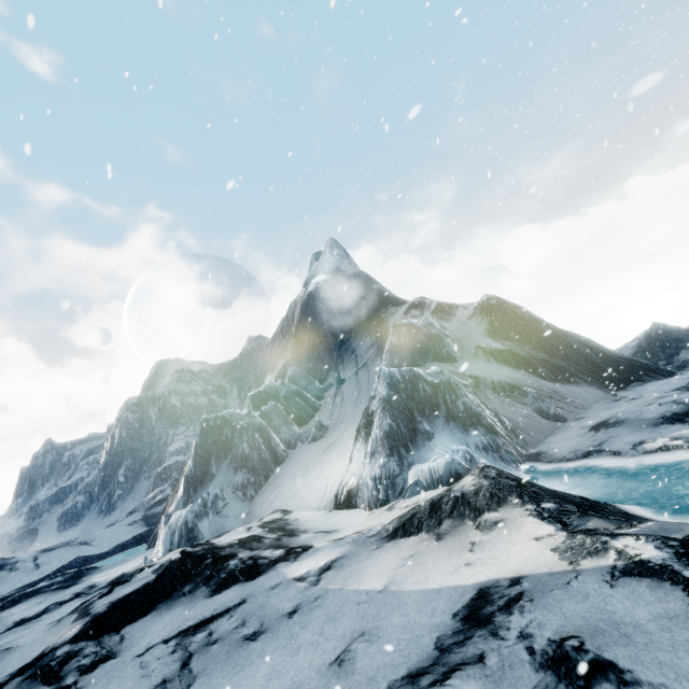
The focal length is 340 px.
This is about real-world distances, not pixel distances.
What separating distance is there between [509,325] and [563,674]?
26.5 metres

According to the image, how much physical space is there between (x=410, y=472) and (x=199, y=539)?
1194cm

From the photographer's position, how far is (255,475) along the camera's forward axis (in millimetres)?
21516

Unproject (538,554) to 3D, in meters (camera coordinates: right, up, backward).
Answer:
(3.06, -3.32, -5.43)

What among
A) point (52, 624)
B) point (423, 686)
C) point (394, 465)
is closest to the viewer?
point (423, 686)

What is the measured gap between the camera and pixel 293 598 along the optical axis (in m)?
7.45

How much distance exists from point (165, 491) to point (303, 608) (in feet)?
138

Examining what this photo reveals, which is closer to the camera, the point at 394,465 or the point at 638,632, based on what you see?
the point at 638,632

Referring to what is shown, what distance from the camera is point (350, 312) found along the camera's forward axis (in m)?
44.3

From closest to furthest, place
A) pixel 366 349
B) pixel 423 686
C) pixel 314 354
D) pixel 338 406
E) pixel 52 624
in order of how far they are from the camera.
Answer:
pixel 423 686 → pixel 52 624 → pixel 338 406 → pixel 366 349 → pixel 314 354

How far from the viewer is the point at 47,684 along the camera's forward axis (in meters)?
6.65

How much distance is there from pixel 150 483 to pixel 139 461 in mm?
7019

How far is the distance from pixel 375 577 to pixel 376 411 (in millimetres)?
11236

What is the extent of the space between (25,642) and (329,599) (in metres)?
8.52

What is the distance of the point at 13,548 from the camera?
164ft

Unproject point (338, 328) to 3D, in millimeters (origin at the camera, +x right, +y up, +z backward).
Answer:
(-730, 1924, -42469)

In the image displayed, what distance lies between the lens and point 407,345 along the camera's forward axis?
2611 centimetres

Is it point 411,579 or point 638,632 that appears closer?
point 638,632

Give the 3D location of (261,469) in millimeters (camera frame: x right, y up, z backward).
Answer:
(-5343, -8032, -22062)

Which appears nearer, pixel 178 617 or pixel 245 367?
pixel 178 617

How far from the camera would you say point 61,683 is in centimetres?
656

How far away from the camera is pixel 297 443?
1029 inches

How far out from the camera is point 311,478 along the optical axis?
19406 mm
